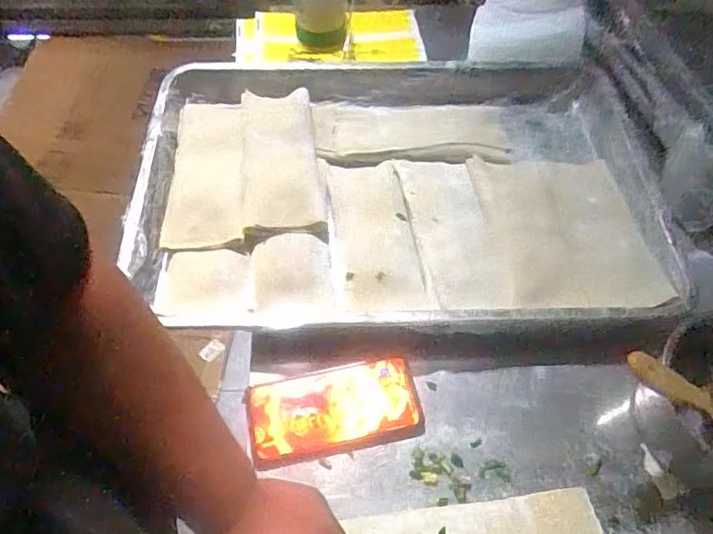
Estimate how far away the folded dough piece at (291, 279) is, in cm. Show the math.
Edge pixels: (291, 232), (291, 326)
Physical span across the view ≈ 9.8 cm
Apparent span = 326 − 232 = 94 px
Focal length ≈ 550 px
Depth = focal length × physical span ÷ apparent span = 550 × 9.8 ÷ 94 = 57.3 cm
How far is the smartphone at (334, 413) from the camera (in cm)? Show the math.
Edge pixels: (249, 431), (417, 393)
Physical span across the view ≈ 16.4 cm
Apparent span = √((417 − 249)² + (431 − 393)²) = 172 px
Depth = focal length × physical span ÷ apparent span = 550 × 16.4 ÷ 172 = 52.4 cm
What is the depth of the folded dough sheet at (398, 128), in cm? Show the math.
Edge pixels: (314, 132), (506, 132)
Physical span across the view ≈ 24.9 cm
Apparent span = 506 − 314 = 192 px
Depth = focal length × physical span ÷ apparent span = 550 × 24.9 ÷ 192 = 71.3 cm
